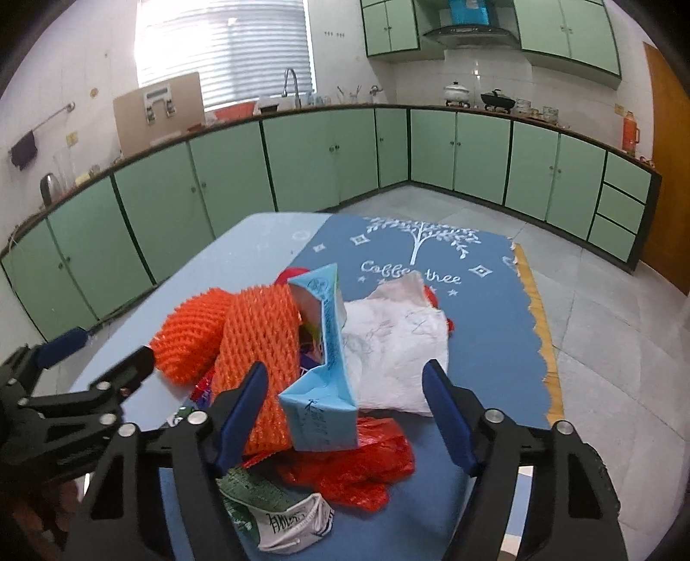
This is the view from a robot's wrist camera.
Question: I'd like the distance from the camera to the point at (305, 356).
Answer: Its depth is about 19.2 centimeters.

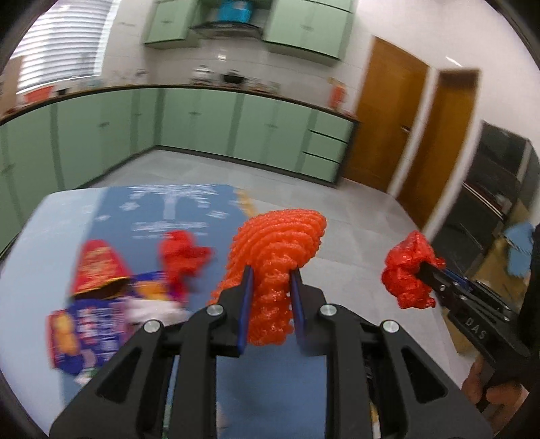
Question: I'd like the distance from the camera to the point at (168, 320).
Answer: Its depth is about 16.2 centimeters.

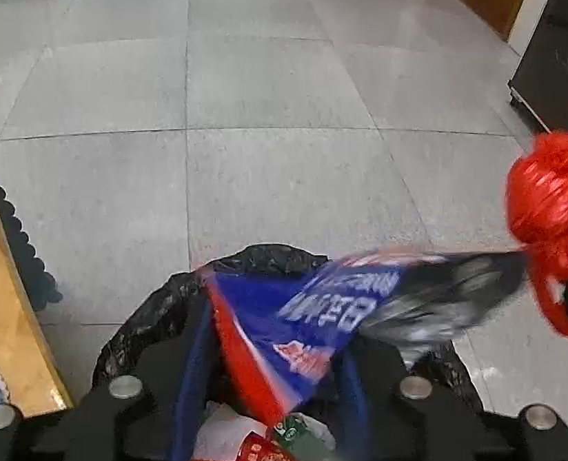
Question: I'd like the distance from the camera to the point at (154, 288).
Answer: Its depth is about 70.6 centimeters.

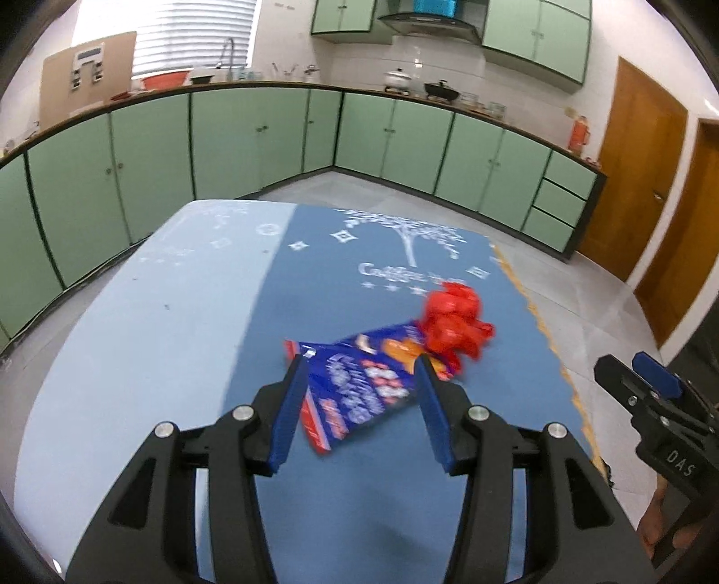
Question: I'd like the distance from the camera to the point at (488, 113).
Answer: Its depth is about 154.5 centimeters.

